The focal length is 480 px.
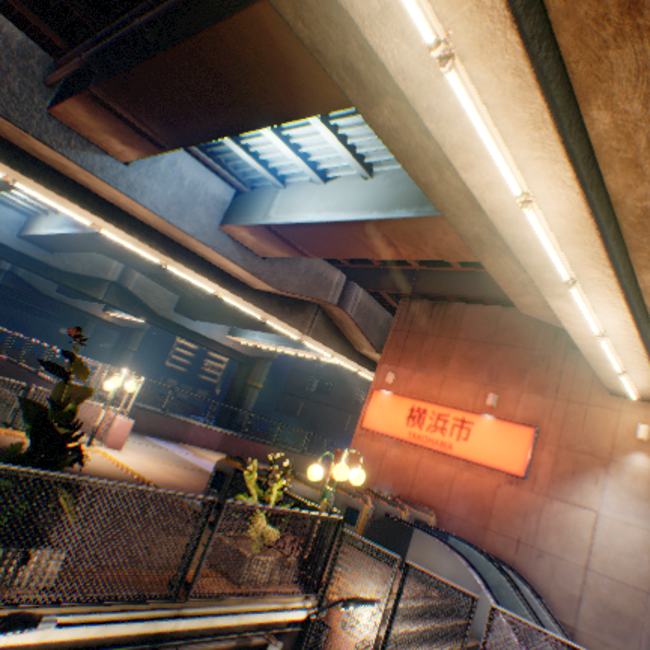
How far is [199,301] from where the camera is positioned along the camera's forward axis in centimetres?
3795

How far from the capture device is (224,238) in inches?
663

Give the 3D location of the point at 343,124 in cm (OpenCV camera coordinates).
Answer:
(51, -478, 1146)

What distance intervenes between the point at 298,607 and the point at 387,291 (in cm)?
1536

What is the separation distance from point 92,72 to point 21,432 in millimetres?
8852

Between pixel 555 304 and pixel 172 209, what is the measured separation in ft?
38.2

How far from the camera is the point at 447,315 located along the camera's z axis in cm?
1857

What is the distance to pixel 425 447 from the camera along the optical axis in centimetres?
1677

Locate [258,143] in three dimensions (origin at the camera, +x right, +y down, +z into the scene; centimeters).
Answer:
(-180, -511, 1386)

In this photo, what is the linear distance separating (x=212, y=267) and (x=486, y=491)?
1233cm

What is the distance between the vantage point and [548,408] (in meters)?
14.7

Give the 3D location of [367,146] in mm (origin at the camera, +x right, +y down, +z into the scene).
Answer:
(1120, -4429, 11881)

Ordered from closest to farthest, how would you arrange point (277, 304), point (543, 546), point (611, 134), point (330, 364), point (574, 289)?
point (611, 134), point (574, 289), point (543, 546), point (277, 304), point (330, 364)

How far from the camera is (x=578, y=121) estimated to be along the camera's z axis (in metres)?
5.41

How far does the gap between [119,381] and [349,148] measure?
8.92m

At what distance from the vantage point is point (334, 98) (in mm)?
8224

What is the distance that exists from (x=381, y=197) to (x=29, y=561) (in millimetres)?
9939

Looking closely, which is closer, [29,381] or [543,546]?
[543,546]

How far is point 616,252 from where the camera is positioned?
716 cm

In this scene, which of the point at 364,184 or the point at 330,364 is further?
the point at 330,364

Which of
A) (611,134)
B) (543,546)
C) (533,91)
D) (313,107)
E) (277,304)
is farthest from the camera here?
(277,304)

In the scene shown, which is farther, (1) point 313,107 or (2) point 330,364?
(2) point 330,364

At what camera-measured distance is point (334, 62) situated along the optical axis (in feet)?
20.5
